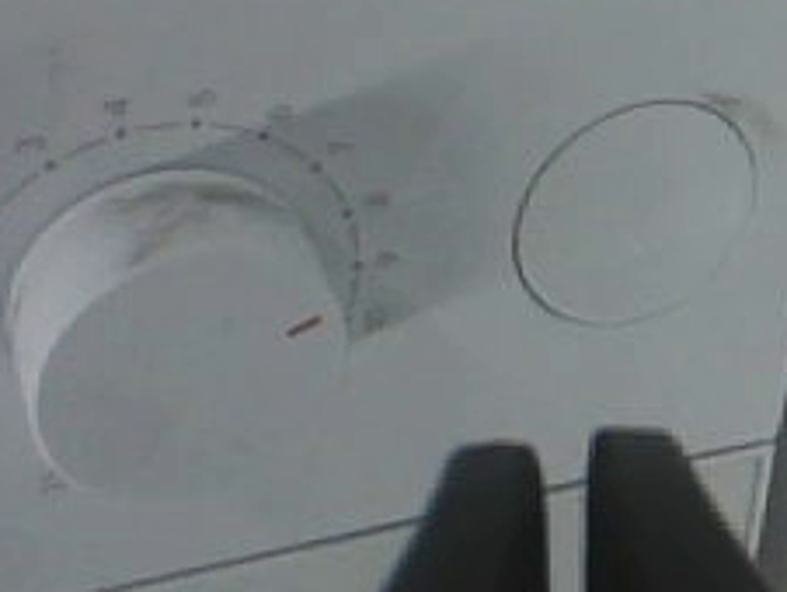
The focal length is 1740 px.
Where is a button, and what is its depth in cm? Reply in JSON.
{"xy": [635, 210], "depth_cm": 22.4}
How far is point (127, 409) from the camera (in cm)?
19.3
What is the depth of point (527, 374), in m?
0.231
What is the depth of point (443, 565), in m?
0.097
